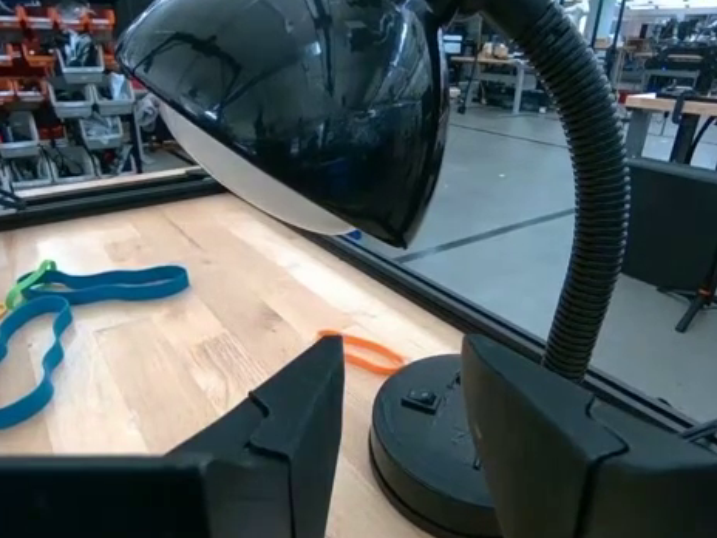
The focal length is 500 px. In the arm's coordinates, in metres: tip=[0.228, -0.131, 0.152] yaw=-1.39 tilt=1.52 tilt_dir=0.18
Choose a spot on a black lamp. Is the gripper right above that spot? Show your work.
Black lamp: at (303, 102)
Going straight down, the gripper lands: below the image
Error right in the image ≈ -0.028 m
Error up in the image ≈ 0.077 m
Image right, in the arm's axes = (cos(yaw), sin(yaw)) = (cos(-1.39), sin(-1.39)) = (0.180, -0.984)
Image up, in the arm's axes = (-sin(yaw), cos(yaw)) = (0.984, 0.180)
Move = error right × image right + error up × image up = -0.028 × (0.180, -0.984) + 0.077 × (0.984, 0.180) = (0.071, 0.041) m
Target = tip + move = (0.228, -0.131) + (0.071, 0.041) = (0.299, -0.090) m
Length of the move = √(0.071² + 0.041²) = 0.082 m
Lined up (within 0.02 m)? 0.082 ≥ 0.02, so no
